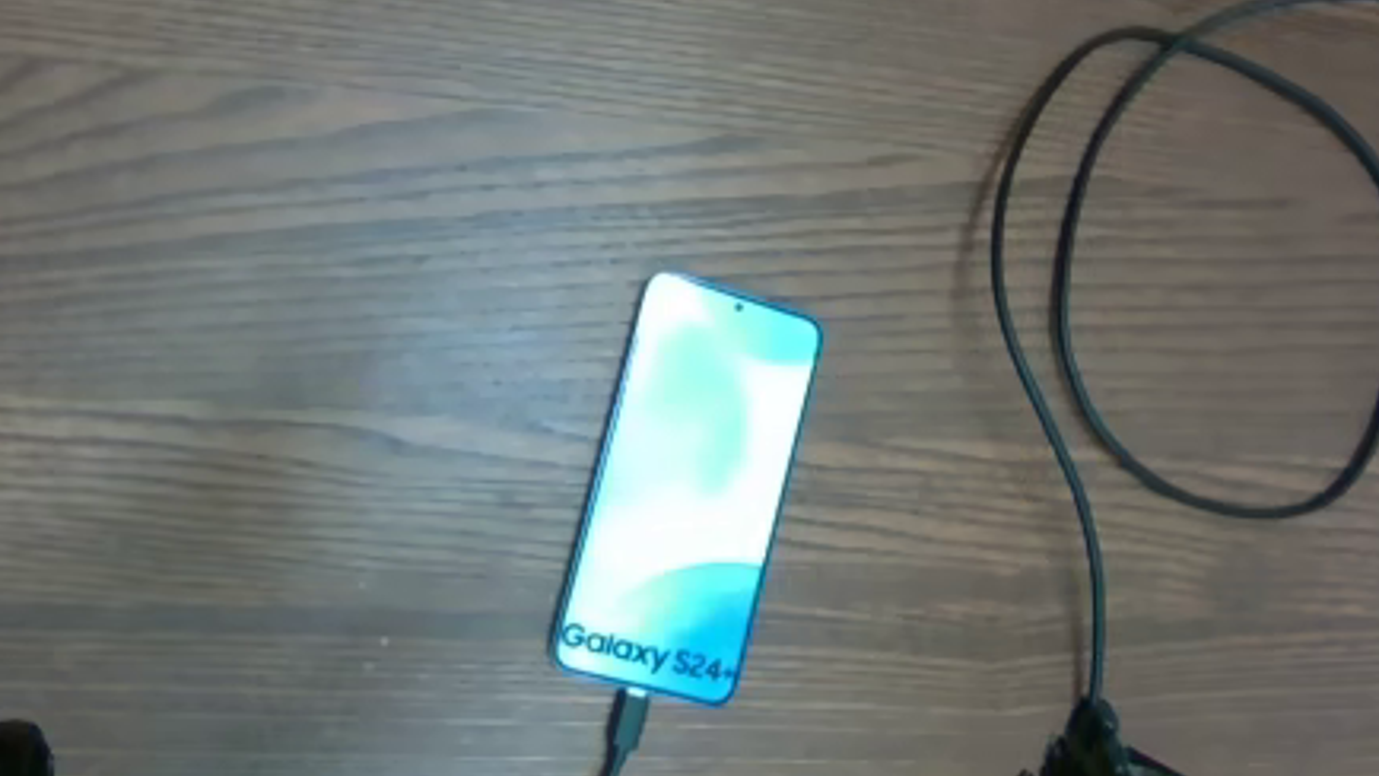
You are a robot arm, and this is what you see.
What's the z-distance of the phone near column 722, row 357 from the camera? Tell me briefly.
Measured from the camera, the phone near column 722, row 357 is 40.5 centimetres away.

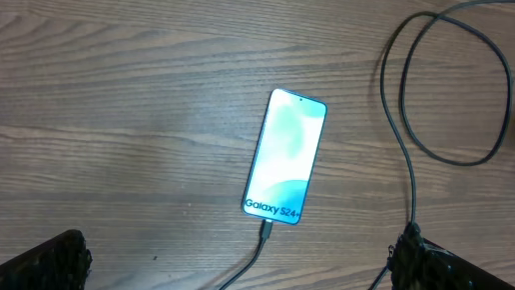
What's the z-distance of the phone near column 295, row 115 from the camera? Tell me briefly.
Measured from the camera, the phone near column 295, row 115 is 40.5 centimetres away.

